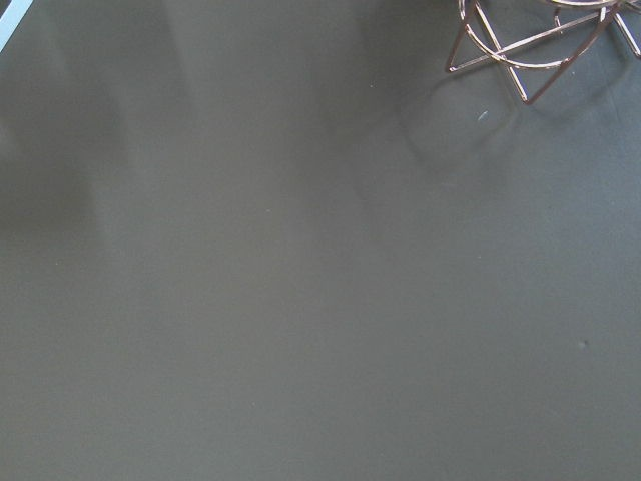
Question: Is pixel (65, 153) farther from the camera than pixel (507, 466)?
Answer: yes

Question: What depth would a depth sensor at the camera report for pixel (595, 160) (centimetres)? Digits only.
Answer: 32.7

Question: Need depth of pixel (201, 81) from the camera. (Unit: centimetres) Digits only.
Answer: 35.2

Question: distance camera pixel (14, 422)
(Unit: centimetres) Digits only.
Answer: 32.5

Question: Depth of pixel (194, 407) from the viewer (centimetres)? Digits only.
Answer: 31.9

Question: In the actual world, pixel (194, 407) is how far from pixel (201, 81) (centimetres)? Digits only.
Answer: 23.7

